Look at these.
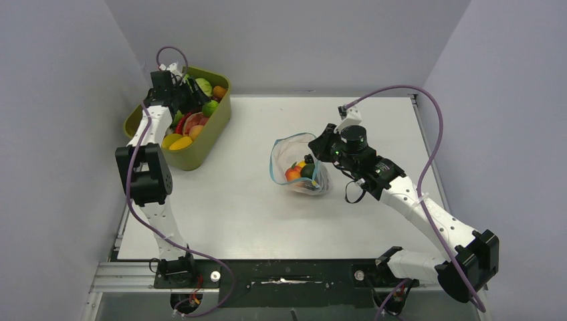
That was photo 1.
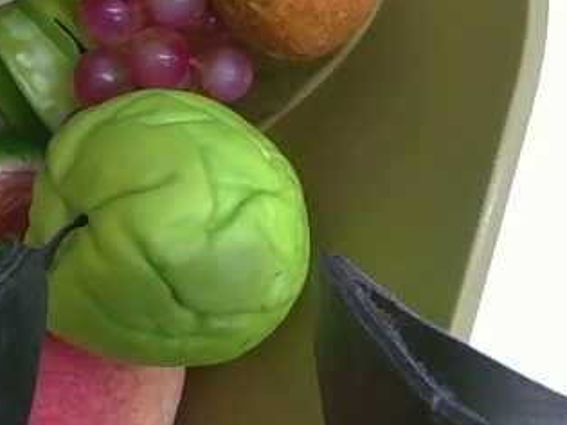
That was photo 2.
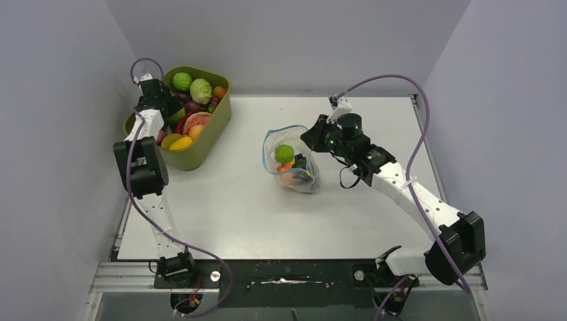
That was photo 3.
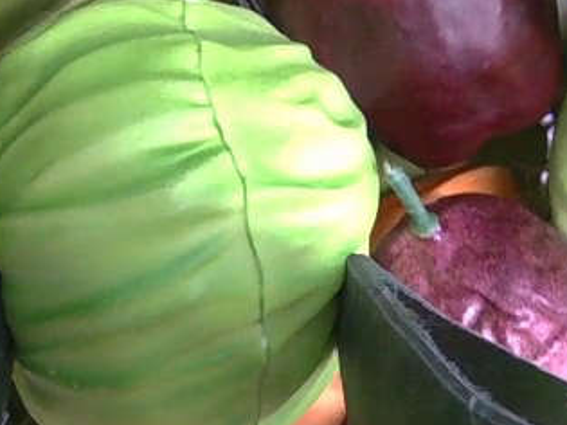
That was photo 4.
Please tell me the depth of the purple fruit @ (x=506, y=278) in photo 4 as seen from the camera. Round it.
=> 16 centimetres
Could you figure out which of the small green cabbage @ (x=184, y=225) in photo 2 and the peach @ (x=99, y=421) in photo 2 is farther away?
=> the peach
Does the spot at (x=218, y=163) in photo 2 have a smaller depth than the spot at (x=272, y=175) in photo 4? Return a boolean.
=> false
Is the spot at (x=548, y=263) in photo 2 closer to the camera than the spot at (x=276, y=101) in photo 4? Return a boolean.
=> false
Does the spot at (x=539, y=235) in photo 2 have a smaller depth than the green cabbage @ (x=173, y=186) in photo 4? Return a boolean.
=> false
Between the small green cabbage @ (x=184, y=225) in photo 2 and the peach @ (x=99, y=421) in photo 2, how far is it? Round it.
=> 6 centimetres
